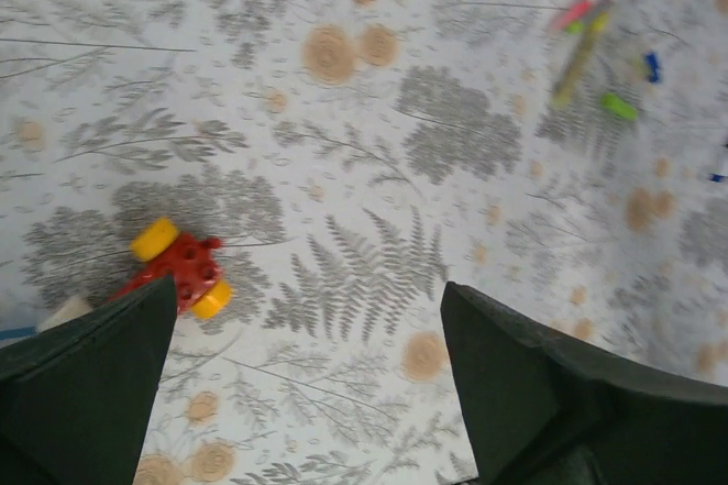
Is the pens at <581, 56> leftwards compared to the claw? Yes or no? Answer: no
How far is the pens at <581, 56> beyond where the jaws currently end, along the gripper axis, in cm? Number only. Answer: 31.3
